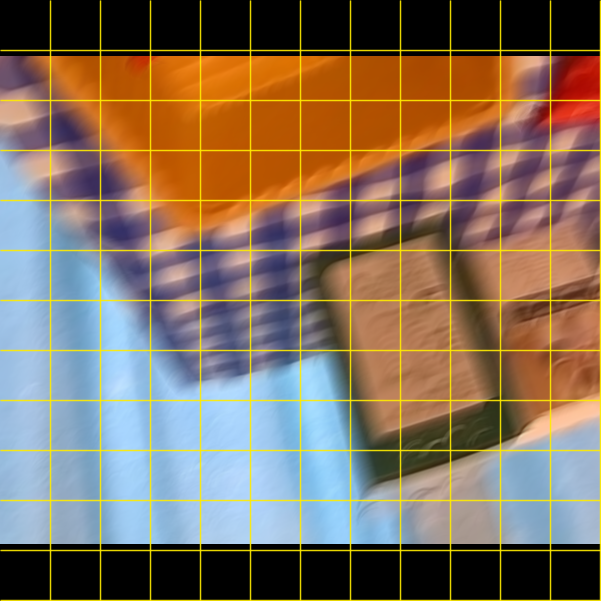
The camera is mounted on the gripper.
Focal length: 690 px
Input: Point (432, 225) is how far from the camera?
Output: 23.4 inches
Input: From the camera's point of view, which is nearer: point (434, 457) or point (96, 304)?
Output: Point (434, 457)
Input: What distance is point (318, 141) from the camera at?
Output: 15.6 inches
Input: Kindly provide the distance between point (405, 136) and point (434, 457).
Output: 9.9 inches
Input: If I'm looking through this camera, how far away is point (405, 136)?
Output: 15.2 inches
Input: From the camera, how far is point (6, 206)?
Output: 36.1 inches
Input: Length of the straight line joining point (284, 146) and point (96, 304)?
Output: 22.7 inches
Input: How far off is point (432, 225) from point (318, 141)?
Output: 8.9 inches
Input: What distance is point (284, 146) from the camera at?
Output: 15.7 inches
